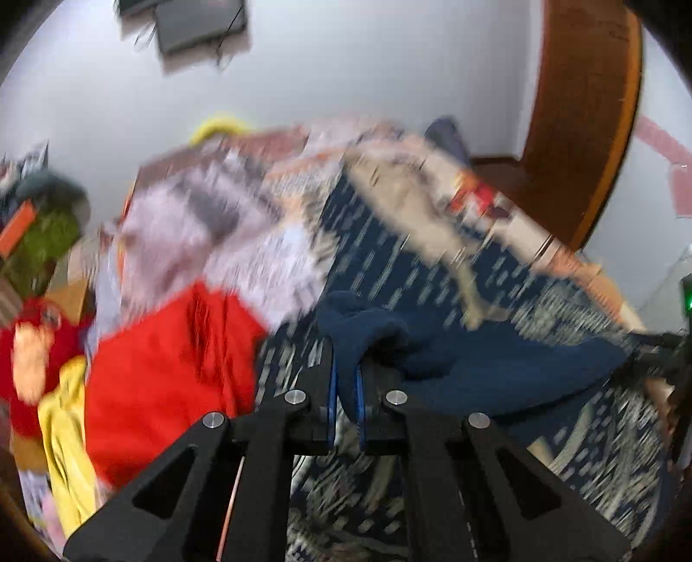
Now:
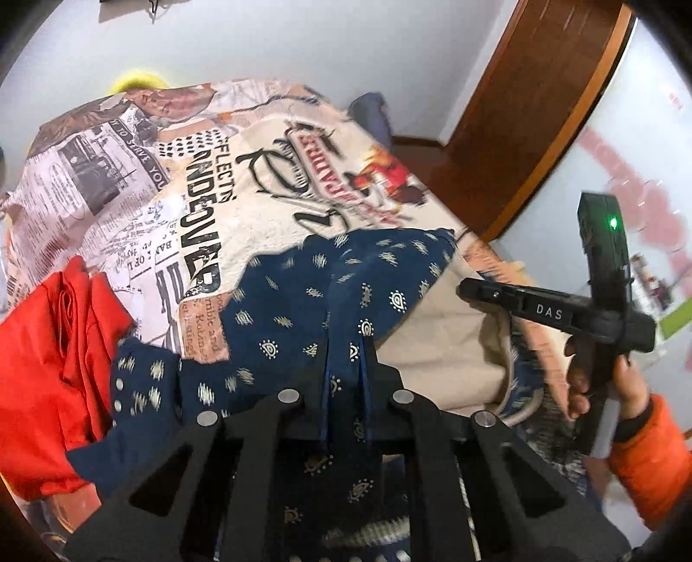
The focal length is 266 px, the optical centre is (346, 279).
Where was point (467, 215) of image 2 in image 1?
[553, 224]
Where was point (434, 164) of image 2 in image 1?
[514, 179]
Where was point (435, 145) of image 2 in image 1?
[510, 161]
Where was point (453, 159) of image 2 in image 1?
[529, 172]
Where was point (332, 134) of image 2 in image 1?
[424, 164]
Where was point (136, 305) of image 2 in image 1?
[272, 316]
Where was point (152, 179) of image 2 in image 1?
[268, 212]
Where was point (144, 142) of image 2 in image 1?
[253, 181]
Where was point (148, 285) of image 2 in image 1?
[284, 299]
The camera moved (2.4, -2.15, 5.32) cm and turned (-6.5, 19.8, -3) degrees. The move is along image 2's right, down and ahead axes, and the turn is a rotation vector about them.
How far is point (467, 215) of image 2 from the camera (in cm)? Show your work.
Same point in image 1: (553, 224)
Lens distortion: too large to triangulate
Depth ≈ 142.4 cm
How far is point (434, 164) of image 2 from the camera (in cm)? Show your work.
Same point in image 1: (514, 179)
Lens distortion: too large to triangulate
Depth ≈ 169.6 cm
